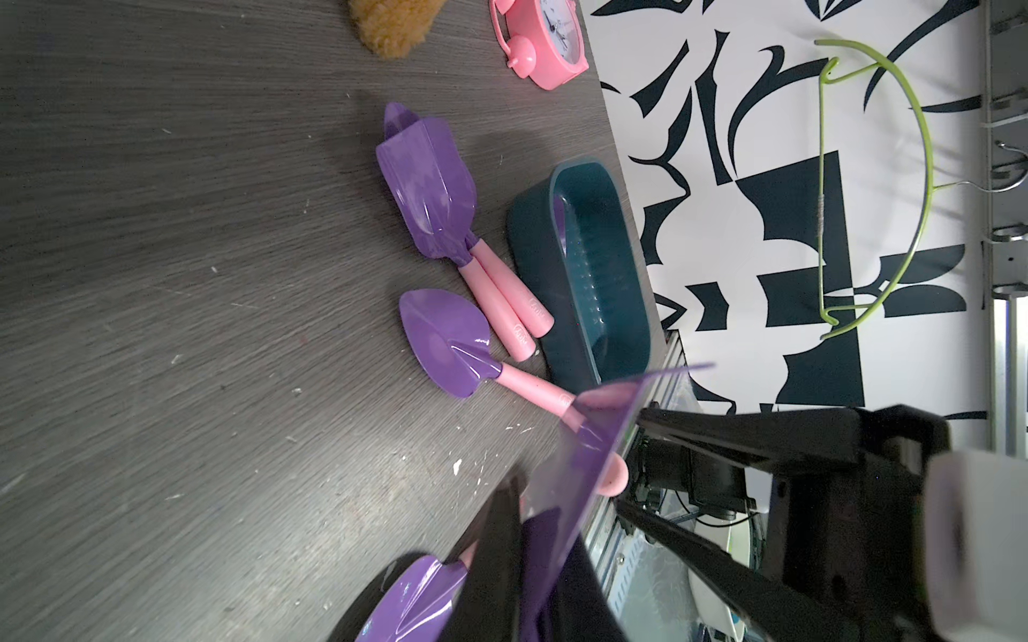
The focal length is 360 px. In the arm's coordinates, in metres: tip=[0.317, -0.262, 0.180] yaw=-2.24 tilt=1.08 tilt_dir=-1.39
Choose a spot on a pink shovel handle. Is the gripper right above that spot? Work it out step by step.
Pink shovel handle: at (530, 311)
Going straight down, the gripper lands at: (290, 459)
Error right in the image ≈ 0.171 m
Error up in the image ≈ 0.106 m
Image right, in the arm's axes = (cos(yaw), sin(yaw)) = (cos(-2.24), sin(-2.24)) = (-0.620, -0.784)
Image up, in the arm's axes = (-sin(yaw), cos(yaw)) = (0.784, -0.620)
Move = error right · image right + error up · image up = 0.171 · (-0.620, -0.784) + 0.106 · (0.784, -0.620) = (-0.023, -0.200) m
New position = tip + move = (0.317, -0.262) + (-0.023, -0.200) = (0.294, -0.462) m
Length of the move = √((-0.023)² + (-0.200)²) = 0.201 m
Lined up (within 0.02 m)? 0.201 ≥ 0.02, so no
